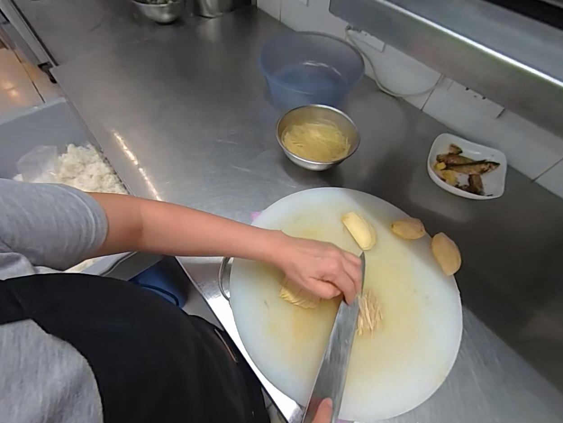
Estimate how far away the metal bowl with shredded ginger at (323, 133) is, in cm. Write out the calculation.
Edges: (276, 137), (360, 137)
Actual size ≈ 18.2 cm
Apparent size = 360 − 276 = 84 px
Focal length ≈ 270 px
Depth = focal length × actual size / apparent size = 270 × 18.2 / 84 = 58.5 cm
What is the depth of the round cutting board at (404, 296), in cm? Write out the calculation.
Edges: (345, 188), (345, 420)
Actual size ≈ 38.5 cm
Apparent size = 420 − 188 = 232 px
Depth = focal length × actual size / apparent size = 270 × 38.5 / 232 = 44.8 cm
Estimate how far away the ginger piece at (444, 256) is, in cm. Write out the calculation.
Edges: (436, 234), (456, 272)
Actual size ≈ 7.4 cm
Apparent size = √((456 − 436)² + (272 − 234)²) = 43 px
Depth = focal length × actual size / apparent size = 270 × 7.4 / 43 = 46.5 cm
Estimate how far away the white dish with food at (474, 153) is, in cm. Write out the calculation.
Edges: (428, 155), (505, 182)
Actual size ≈ 17.4 cm
Apparent size = √((505 − 428)² + (182 − 155)²) = 82 px
Depth = focal length × actual size / apparent size = 270 × 17.4 / 82 = 57.3 cm
